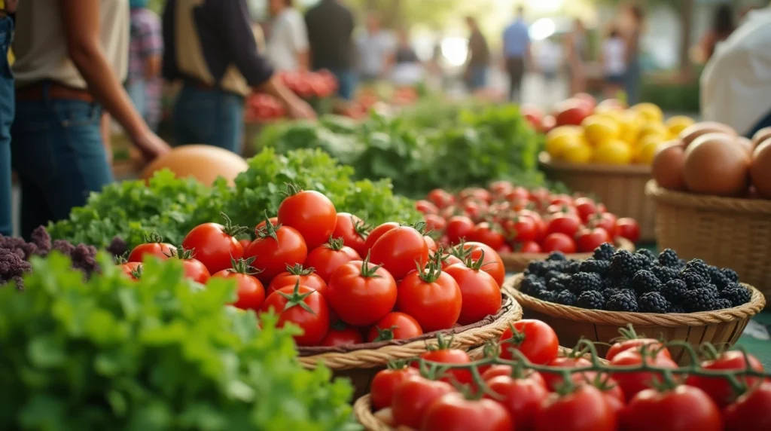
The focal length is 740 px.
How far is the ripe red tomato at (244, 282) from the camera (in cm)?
193.9
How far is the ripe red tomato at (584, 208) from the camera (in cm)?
401.6
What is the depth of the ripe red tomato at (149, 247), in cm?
214.5
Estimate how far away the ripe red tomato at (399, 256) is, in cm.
206.1
